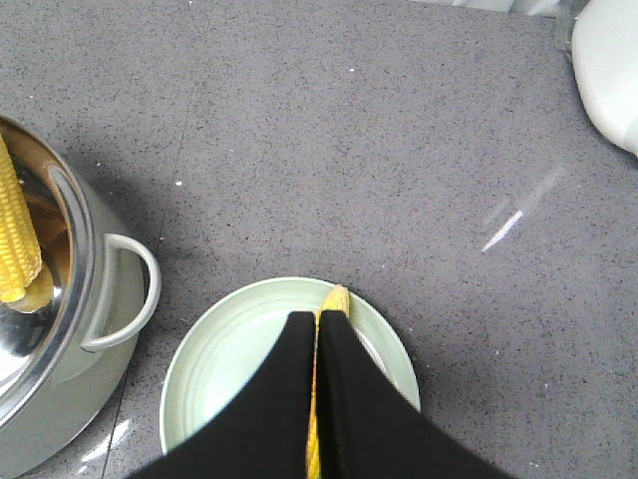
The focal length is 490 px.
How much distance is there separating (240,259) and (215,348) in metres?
0.083

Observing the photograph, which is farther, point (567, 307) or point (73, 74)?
point (73, 74)

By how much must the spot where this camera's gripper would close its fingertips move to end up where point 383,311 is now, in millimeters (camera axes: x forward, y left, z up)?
(318, -57, -47)

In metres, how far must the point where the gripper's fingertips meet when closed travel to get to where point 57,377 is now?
0.227

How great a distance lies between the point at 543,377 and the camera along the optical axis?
1.408 ft

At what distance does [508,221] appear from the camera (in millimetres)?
488

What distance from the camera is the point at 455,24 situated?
587 mm

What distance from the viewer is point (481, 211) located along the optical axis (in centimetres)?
49.0

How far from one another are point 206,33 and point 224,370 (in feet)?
1.209

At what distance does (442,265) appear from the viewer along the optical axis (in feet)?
1.518

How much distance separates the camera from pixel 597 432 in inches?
16.32

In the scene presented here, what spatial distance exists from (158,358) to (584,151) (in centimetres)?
47.1

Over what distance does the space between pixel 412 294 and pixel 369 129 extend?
0.596 ft

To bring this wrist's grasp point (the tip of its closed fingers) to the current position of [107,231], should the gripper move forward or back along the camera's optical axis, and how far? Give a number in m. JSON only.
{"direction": "forward", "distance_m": 0.198}

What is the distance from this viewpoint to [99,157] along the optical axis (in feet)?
1.570

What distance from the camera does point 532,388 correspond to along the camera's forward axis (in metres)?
0.425

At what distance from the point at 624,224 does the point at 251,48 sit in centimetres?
43.0

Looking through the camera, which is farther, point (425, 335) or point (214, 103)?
point (214, 103)

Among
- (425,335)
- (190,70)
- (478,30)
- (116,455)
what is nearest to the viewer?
(116,455)

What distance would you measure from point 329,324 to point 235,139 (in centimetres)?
41.8

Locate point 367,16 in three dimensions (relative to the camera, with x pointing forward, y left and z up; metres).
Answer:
(0.582, -0.057, 0.245)

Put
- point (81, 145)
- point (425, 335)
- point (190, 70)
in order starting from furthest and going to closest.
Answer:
1. point (190, 70)
2. point (81, 145)
3. point (425, 335)

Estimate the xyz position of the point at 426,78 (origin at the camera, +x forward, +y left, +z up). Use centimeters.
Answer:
(55.2, -12.0, 16.4)

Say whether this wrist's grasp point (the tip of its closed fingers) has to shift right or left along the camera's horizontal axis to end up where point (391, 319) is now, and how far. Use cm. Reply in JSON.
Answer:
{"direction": "right", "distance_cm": 6.4}

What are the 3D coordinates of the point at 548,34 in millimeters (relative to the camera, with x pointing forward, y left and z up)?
(590, -273, 227)

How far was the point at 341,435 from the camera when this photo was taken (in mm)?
69

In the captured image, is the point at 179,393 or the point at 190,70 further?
the point at 190,70
